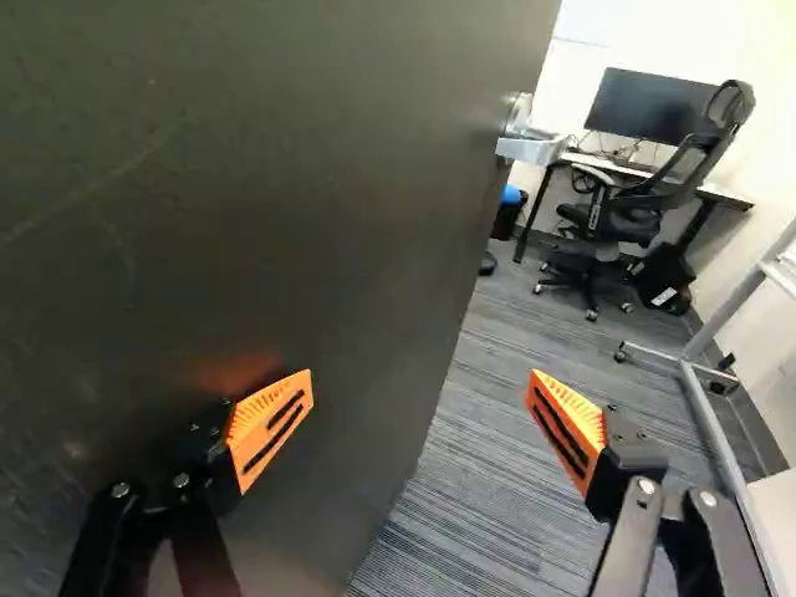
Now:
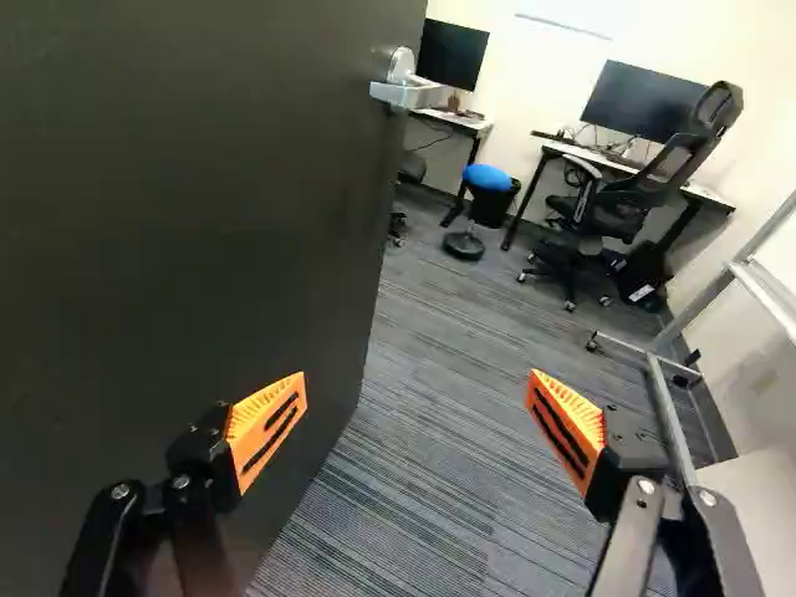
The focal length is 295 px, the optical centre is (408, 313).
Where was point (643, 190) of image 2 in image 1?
[659, 194]
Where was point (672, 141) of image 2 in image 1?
[685, 142]
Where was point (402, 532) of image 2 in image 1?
[442, 577]
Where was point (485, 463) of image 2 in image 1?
[523, 492]
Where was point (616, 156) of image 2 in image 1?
[623, 160]
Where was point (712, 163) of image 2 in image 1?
[723, 161]
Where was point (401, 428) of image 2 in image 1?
[430, 458]
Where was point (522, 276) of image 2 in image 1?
[538, 288]
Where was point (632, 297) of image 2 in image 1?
[655, 302]
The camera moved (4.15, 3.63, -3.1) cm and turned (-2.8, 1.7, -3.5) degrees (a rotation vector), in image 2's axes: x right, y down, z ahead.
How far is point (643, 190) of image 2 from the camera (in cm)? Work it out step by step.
In image 1: (659, 194)
Lens distortion: small
Corrected for the turn = (659, 194) rotated by (2.8, -1.7, 3.5) degrees = (656, 195)
Disparity in x = 656 - 643 = 13 px
Pixels from centre = 656 - 408 = 248 px
Depth = (focal length * move right - pixels from centre * move ahead) / disparity = (295 * 4.15 - 248 * (-3.1)) / 13 = (1224.25 - (-768.8)) / 13 = 1993.05 / 13 = 153.3 cm
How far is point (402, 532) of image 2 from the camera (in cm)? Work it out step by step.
In image 1: (442, 577)
Lens distortion: small
Corrected for the turn = (442, 577) rotated by (2.8, -1.7, 3.5) degrees = (417, 553)
Disparity in y = 553 - 532 = 21 px
Pixels from centre = 553 - 313 = 240 px
Depth = (focal length * move down - pixels from centre * move ahead) / disparity = (295 * 3.63 - 240 * (-3.1)) / 21 = (1070.85 - (-744)) / 21 = 1814.85 / 21 = 86.4 cm
